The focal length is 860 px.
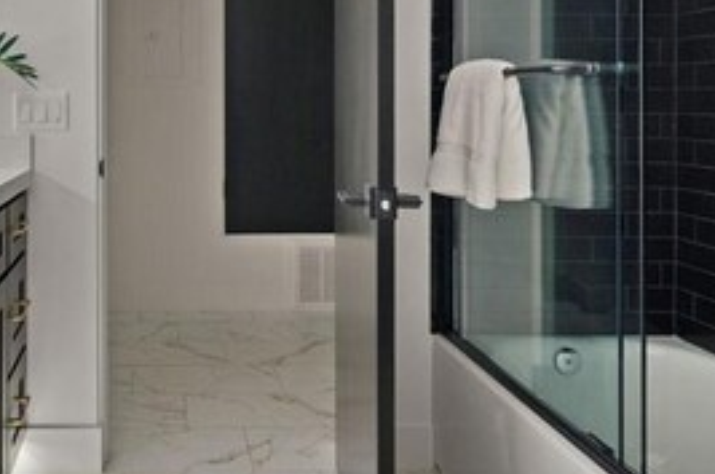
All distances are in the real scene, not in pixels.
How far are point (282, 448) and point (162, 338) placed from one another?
133 centimetres

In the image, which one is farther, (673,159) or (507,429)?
(673,159)

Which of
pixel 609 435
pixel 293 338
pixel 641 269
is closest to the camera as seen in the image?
pixel 609 435

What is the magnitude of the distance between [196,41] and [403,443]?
2.32 m

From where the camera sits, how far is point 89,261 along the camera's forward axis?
2545mm

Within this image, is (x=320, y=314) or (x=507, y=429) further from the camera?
(x=320, y=314)

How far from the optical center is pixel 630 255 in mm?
2355

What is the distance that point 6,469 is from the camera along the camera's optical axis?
2.12m

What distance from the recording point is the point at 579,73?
2.19 metres

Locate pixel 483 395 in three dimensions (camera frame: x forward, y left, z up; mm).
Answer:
(2356, -292, -381)

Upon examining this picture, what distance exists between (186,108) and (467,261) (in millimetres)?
2087

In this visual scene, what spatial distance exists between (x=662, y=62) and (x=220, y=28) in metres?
2.38

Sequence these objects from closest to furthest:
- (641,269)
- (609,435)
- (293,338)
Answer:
(609,435), (641,269), (293,338)

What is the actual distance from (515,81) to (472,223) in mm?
466

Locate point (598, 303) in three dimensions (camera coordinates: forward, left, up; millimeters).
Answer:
(2273, -550, -144)

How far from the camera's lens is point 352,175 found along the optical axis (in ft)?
7.17

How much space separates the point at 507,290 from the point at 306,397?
1.08m

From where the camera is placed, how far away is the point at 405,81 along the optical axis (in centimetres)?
263

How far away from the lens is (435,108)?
8.73ft

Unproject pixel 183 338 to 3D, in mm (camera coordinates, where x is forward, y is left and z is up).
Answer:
(3990, 804, -467)

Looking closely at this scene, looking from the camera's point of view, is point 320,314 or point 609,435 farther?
point 320,314

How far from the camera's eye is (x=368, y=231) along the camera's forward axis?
6.28 feet

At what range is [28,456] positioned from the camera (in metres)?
2.56
